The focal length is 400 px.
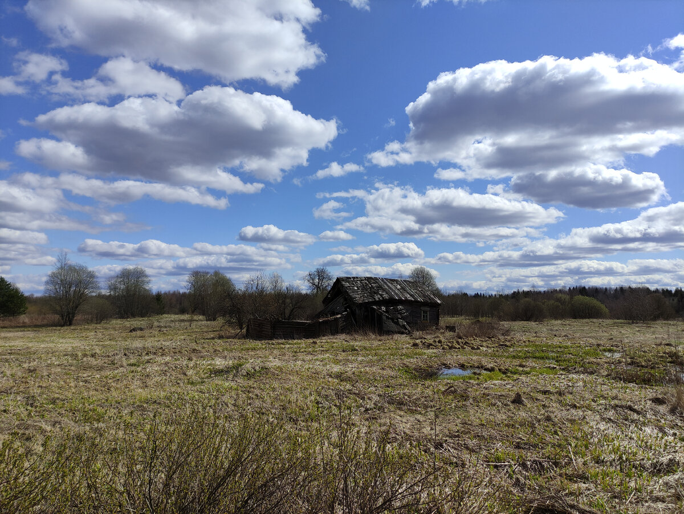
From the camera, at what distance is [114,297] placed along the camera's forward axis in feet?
228

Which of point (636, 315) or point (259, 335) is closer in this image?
point (259, 335)

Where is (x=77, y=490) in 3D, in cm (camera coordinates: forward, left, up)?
(312, 207, -183)

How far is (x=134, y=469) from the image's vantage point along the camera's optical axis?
12.2ft

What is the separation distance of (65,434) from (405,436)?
16.2 feet

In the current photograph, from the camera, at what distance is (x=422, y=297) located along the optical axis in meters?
32.8

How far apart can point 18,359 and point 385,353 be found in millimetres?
14351

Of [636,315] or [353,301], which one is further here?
[636,315]

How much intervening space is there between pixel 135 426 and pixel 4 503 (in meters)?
4.08

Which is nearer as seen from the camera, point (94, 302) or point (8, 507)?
point (8, 507)

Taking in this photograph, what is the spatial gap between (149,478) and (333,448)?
2.18m

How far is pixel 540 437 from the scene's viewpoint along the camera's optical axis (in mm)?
6109

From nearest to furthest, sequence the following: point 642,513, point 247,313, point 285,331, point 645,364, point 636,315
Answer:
point 642,513, point 645,364, point 285,331, point 247,313, point 636,315

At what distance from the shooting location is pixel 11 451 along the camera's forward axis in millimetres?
5645

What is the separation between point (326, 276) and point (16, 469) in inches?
2548

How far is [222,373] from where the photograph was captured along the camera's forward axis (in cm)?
1181

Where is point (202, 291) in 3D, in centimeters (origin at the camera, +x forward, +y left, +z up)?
(6356, 2238, -547)

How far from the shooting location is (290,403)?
8164mm

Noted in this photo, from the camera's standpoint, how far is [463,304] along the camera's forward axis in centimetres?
6881

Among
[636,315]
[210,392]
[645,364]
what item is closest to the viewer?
[210,392]

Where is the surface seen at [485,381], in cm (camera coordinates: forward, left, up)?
(1051, -379, -328)

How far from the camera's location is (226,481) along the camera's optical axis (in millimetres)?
3080

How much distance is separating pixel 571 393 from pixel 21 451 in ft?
33.1
